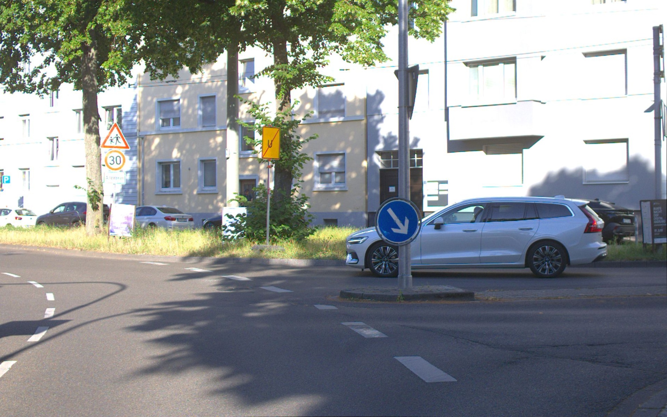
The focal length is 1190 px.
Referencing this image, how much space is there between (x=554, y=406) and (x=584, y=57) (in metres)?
35.5

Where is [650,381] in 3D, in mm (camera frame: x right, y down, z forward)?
(2497, 1380, 9320)

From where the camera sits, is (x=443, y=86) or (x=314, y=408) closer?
(x=314, y=408)

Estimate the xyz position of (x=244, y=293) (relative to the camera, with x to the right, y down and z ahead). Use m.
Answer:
(-1.37, 1.39, 18.72)

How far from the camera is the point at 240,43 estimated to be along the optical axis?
29970 mm

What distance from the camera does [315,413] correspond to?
26.9ft

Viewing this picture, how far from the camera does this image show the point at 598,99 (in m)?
42.2

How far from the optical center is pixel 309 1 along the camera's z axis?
97.8ft

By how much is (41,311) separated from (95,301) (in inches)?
68.0

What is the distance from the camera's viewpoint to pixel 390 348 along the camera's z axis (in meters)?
11.5

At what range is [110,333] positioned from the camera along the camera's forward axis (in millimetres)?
13299

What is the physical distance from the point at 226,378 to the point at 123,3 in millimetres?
23626

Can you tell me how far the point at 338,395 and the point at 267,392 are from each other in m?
0.60

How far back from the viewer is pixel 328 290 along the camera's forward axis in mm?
18633

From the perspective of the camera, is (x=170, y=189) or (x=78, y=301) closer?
(x=78, y=301)

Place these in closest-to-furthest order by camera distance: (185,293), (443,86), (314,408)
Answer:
1. (314,408)
2. (185,293)
3. (443,86)

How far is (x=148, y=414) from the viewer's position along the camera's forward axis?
8.33m

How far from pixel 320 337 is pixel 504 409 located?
4.38 metres

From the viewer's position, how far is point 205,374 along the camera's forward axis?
9.95 meters

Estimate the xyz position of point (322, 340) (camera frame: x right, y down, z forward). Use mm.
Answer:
(-92, 1392, 12304)

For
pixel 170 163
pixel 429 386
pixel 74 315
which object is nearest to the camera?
pixel 429 386

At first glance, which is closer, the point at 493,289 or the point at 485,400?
the point at 485,400

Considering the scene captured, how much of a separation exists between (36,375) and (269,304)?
649cm
